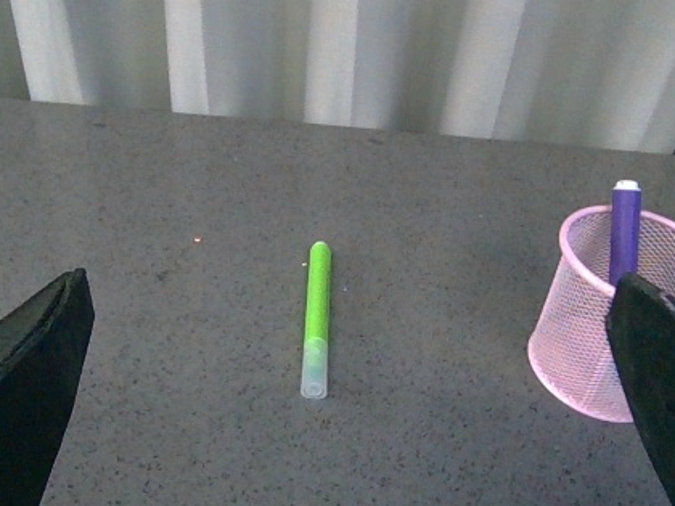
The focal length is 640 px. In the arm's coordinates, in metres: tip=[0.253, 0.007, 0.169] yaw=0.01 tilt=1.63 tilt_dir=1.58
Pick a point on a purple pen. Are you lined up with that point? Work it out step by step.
Purple pen: pixel (627, 198)
Going straight down, the gripper lands: below the image
Gap right in the image ≈ 0.198 m
Gap up in the image ≈ 0.246 m
Image right, in the arm's axes = (cos(yaw), sin(yaw)) = (cos(0.01), sin(0.01)) = (1.000, 0.010)
Image up, in the arm's axes = (-sin(yaw), cos(yaw)) = (-0.010, 1.000)
Move = gap right × image right + gap up × image up = 0.198 × (1.000, 0.010) + 0.246 × (-0.010, 1.000) = (0.196, 0.248) m
New position = tip + move = (0.253, 0.007) + (0.196, 0.248) = (0.449, 0.255) m
Distance to move = √(0.196² + 0.248²) = 0.316 m
Lined up (within 0.02 m)? 0.316 ≥ 0.02, so no
